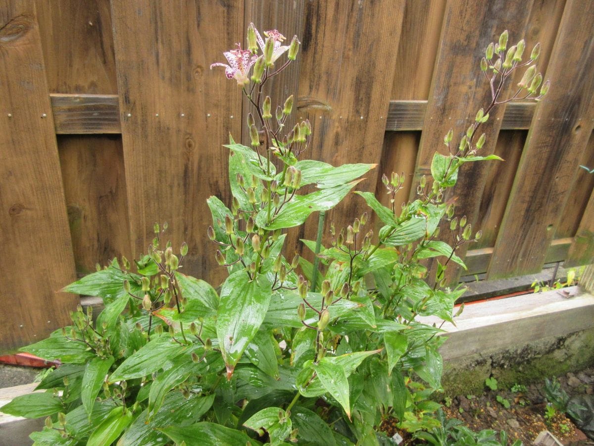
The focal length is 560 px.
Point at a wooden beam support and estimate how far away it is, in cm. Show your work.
Position in the image: (110, 121)
Edge pixels: (53, 110), (530, 118)
Span in the image = sqrt((530 - 53)^2 + (118 - 110)^2) = 477 px
Real span ≈ 83.9 cm
Depth = focal length * real span / span in the image = 560 * 83.9 / 477 = 98.5 cm
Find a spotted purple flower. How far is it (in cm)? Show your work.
Position in the image: (237, 64)
Edge pixels: (231, 78), (244, 49)
Span in the image = sqrt((244 - 231)^2 + (78 - 49)^2) = 32 px
Real span ≈ 4.0 cm
Depth = focal length * real span / span in the image = 560 * 4.0 / 32 = 70.0 cm
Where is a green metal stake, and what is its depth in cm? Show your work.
Position in the image: (318, 250)
Edge pixels: (312, 292), (322, 210)
Span in the image = sqrt((322 - 312)^2 + (292 - 210)^2) = 83 px
Real span ≈ 12.7 cm
Depth = focal length * real span / span in the image = 560 * 12.7 / 83 = 85.7 cm
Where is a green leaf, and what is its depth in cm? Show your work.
Position in the image: (240, 314)
Edge pixels: (228, 376), (247, 274)
Span in the image = sqrt((247 - 228)^2 + (376 - 274)^2) = 104 px
Real span ≈ 12.0 cm
Depth = focal length * real span / span in the image = 560 * 12.0 / 104 = 64.6 cm
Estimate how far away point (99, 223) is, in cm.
109.0
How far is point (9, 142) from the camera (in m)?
0.947
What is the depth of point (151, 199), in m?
1.057
